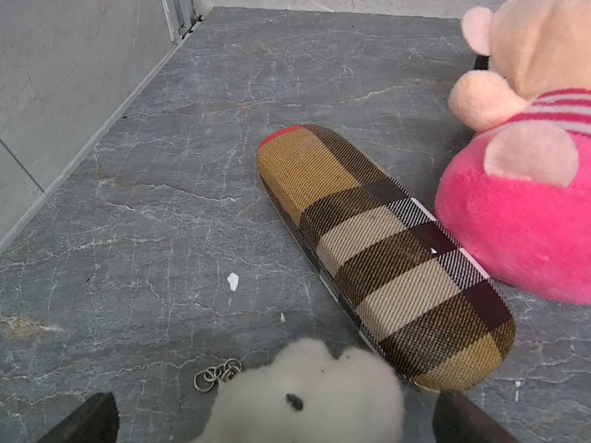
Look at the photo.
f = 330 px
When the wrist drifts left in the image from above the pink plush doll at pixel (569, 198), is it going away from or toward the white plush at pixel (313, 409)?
toward
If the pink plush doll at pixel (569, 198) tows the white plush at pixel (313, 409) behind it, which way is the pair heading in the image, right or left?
right
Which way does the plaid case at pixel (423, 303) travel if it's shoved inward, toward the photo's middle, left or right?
left
